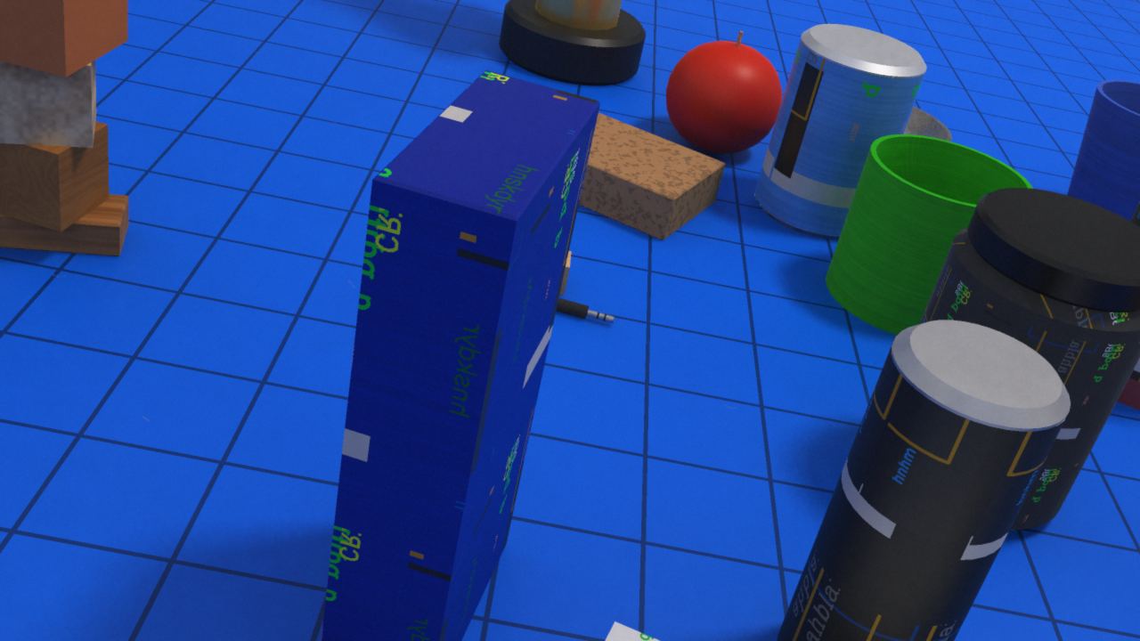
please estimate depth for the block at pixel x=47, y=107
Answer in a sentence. That's 20 in.
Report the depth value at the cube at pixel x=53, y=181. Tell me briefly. About 21 in.
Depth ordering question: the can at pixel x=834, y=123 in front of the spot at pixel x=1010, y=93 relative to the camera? yes
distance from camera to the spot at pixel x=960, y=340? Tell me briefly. 14 in.
